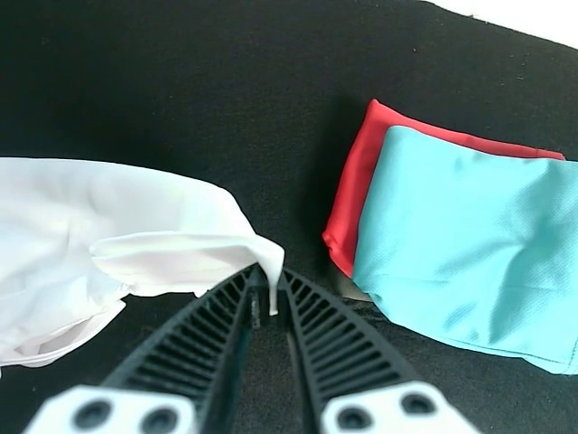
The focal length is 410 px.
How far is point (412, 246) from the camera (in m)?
0.260
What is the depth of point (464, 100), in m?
0.377
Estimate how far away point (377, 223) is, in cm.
26.6
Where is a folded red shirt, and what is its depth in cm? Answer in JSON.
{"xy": [357, 190], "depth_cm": 29.5}
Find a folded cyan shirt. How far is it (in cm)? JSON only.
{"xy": [470, 245], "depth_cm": 26.3}
